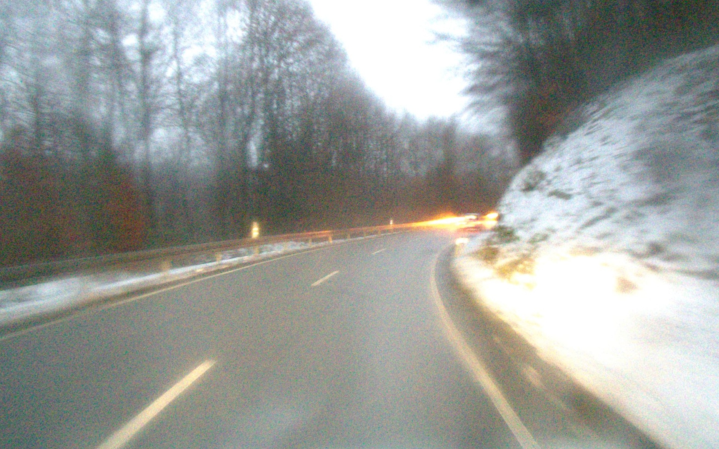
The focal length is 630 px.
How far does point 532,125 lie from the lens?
18.6 meters

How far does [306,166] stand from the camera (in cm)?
4600

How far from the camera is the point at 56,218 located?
19.0m

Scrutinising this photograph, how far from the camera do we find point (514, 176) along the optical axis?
19.1 meters

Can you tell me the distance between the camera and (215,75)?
29.8 metres

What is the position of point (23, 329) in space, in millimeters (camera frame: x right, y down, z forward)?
(-4473, 1329, 8460)

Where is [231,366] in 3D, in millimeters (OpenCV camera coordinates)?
(-1333, 1410, 6605)

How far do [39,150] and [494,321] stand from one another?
553 inches

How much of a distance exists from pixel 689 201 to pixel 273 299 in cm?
757

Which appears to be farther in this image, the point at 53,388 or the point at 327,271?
the point at 327,271

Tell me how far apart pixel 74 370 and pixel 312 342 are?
2811 mm

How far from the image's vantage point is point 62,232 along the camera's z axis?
61.1 ft

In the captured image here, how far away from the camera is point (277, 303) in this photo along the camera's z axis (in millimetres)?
11467

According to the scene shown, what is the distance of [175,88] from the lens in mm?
27081

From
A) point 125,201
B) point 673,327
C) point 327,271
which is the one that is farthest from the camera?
point 125,201

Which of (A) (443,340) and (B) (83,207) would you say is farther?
(B) (83,207)

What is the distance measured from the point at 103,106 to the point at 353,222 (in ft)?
133

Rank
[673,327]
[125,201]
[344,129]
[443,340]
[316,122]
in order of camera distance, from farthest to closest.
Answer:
[344,129]
[316,122]
[125,201]
[443,340]
[673,327]

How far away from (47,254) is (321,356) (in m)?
13.2

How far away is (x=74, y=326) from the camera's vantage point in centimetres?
895

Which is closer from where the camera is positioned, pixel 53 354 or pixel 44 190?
pixel 53 354

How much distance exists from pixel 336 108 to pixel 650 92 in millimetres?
27080

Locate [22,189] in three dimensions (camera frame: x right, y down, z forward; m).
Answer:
(-9.32, -0.92, 17.56)
